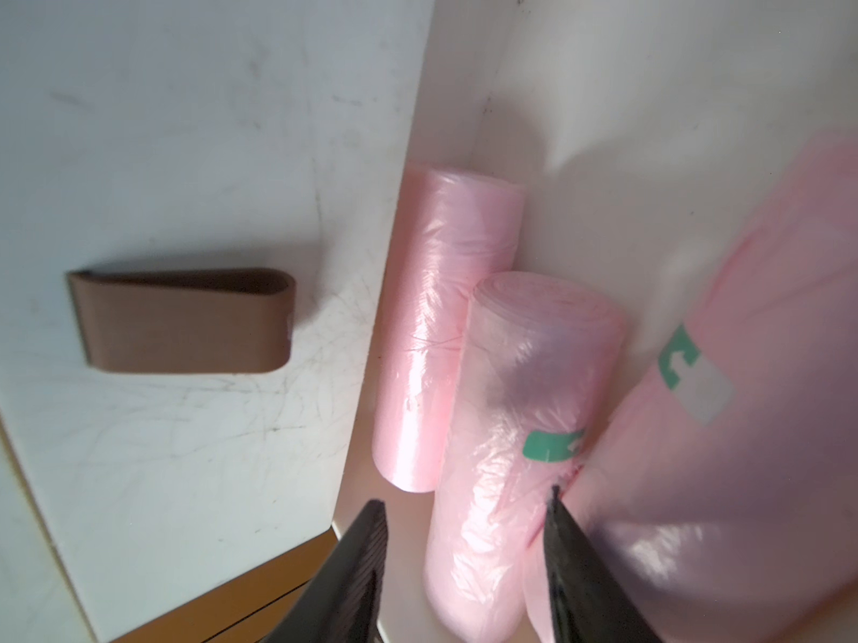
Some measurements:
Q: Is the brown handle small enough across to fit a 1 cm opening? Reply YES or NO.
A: NO
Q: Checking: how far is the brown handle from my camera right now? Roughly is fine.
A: around 7 cm
